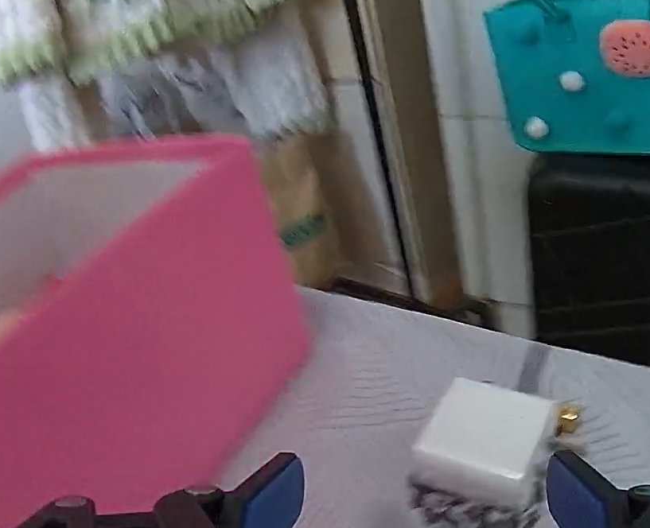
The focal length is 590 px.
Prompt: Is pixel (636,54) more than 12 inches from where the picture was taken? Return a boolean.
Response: true

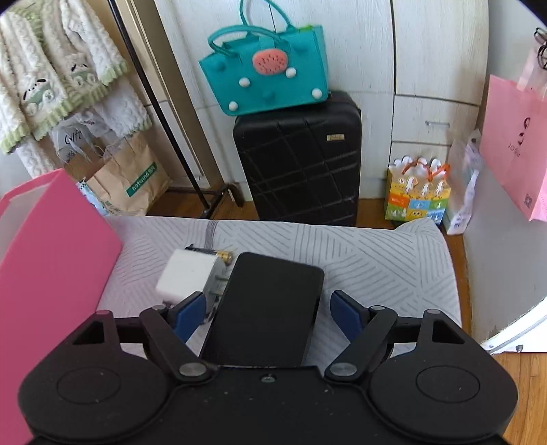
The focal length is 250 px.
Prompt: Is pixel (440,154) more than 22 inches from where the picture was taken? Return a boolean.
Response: true

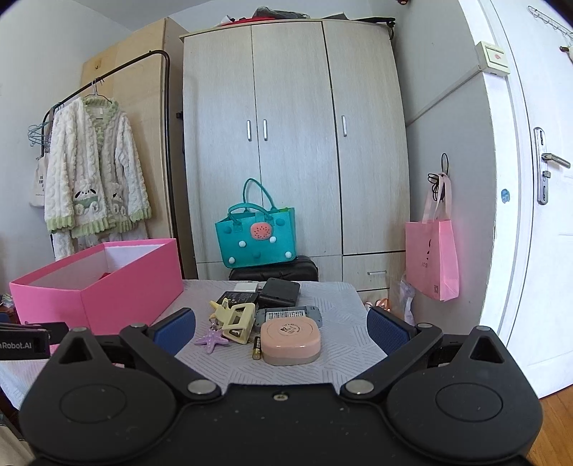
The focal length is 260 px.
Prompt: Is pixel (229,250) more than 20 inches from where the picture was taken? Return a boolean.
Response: true

